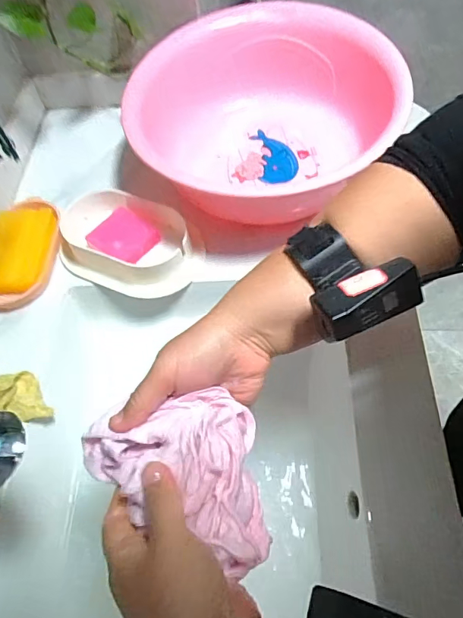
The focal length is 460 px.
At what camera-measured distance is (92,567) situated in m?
0.476

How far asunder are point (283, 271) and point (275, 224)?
0.220m

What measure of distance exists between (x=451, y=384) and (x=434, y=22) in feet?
3.483

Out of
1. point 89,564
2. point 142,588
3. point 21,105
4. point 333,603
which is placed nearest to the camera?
point 333,603

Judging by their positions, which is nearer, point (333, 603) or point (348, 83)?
point (333, 603)

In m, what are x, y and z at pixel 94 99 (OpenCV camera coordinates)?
(-0.211, -0.323, 0.705)

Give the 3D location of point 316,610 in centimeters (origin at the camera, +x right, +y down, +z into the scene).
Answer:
(3.8, 13.3, 20.2)

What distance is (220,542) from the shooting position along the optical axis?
0.914 ft

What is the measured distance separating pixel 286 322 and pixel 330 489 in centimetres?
32.5

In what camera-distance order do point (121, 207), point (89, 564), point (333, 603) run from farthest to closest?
point (121, 207) → point (89, 564) → point (333, 603)

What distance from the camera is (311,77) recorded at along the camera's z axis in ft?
2.077

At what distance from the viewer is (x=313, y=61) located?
0.621 meters

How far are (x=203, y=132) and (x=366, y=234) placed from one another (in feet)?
1.213

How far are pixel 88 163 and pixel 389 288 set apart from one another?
523 millimetres

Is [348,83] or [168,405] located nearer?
[168,405]

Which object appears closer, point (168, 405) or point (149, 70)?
point (168, 405)

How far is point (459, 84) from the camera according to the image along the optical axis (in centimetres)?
146.6

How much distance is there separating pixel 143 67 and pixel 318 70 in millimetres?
238

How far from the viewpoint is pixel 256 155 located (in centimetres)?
61.1

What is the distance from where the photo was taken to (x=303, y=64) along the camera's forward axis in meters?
0.624

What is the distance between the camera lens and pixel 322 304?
0.286 metres

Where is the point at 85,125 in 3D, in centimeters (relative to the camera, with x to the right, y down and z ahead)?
(-21.5, -26.9, 67.1)

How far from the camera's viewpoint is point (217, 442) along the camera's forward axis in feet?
0.996
